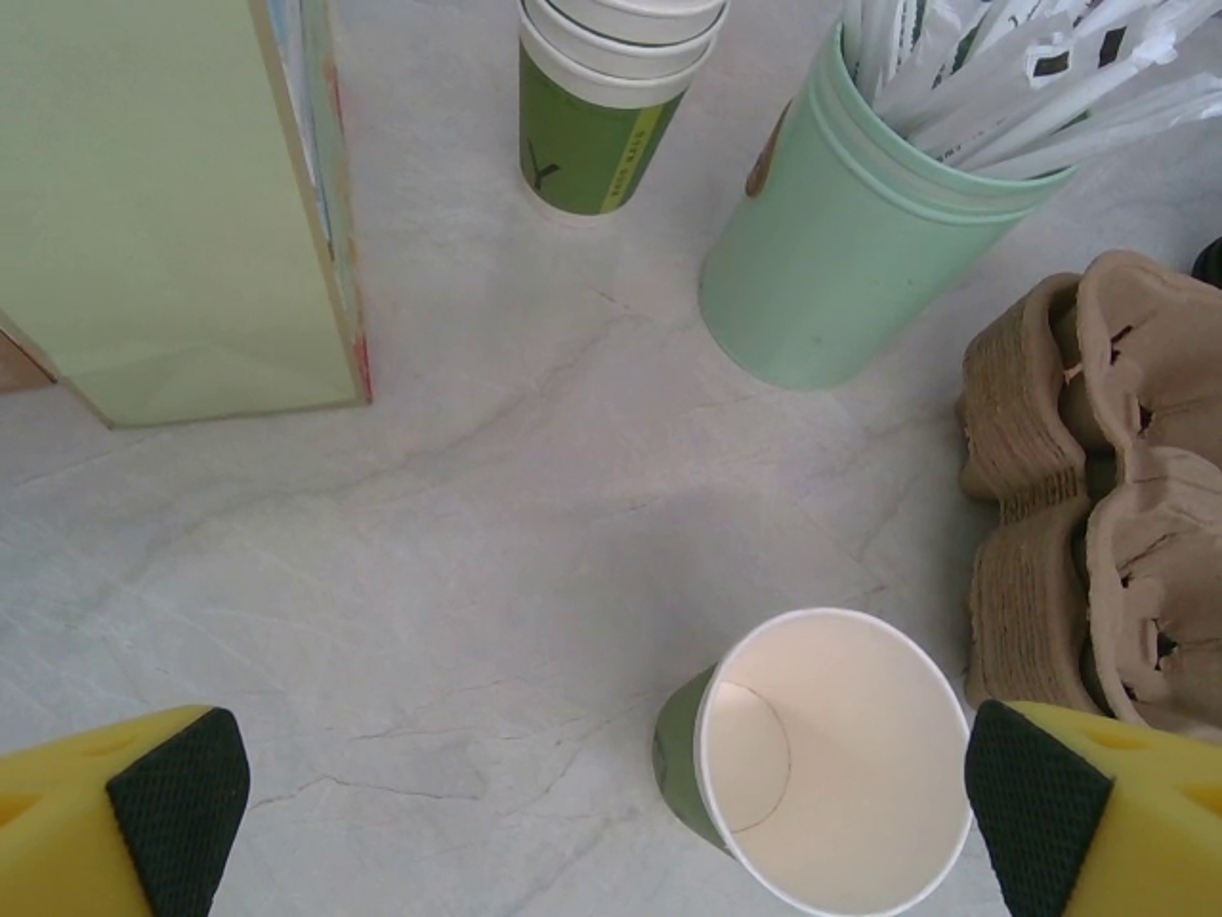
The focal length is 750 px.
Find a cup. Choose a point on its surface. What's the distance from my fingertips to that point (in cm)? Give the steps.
Where the fingertips would meet: at (606, 744), depth ≈ 9.3 cm
Cup: at (860, 765), depth ≈ 27.7 cm
Forward = object depth - fingertip depth = 27.7 - 9.3 = 18.4 cm
Right of the fingertips ≈ 9.6 cm
Down from the fingertips ≈ 7.8 cm
Total distance = sqrt(forward^2 + right^2 + down^2) = sqrt(18.4^2 + 9.6^2 + 7.8^2) = 22.2 cm
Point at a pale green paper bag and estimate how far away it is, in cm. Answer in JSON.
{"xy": [172, 209], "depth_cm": 20.9}
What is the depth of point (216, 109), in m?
0.181
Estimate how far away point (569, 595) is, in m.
0.333
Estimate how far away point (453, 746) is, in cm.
30.2
